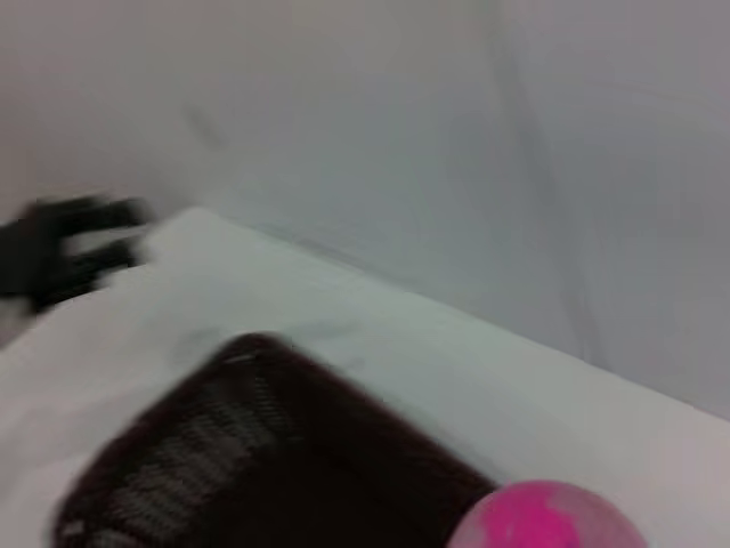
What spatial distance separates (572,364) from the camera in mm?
514

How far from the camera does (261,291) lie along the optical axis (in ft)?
2.291

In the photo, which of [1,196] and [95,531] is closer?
[95,531]

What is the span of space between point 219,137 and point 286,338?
192mm

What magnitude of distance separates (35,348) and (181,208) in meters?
0.232

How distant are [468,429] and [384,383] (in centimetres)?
8.5

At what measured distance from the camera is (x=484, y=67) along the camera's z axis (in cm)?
35.3

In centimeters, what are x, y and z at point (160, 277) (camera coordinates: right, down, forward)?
(-23.9, 0.3, 77.9)

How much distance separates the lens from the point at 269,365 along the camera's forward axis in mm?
501

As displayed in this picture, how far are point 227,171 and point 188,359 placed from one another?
184 millimetres

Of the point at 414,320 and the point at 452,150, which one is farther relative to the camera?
the point at 414,320

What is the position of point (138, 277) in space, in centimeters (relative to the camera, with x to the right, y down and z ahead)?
(-26.8, 0.3, 79.4)

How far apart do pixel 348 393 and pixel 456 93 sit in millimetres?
196

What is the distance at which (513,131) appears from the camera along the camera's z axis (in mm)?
375

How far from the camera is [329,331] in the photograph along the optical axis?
24.60 inches

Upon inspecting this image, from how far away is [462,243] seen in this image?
1.625 ft

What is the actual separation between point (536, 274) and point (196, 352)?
1.152 ft

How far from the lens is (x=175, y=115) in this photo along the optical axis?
0.651 m

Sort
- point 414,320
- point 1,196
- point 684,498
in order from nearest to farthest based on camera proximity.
point 684,498, point 414,320, point 1,196

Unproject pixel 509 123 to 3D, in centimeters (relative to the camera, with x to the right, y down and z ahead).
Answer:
(7.3, -8.2, 37.3)

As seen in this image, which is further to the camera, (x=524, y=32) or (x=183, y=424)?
(x=183, y=424)

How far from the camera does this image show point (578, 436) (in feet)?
1.550

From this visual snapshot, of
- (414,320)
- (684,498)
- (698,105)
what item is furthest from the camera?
(414,320)
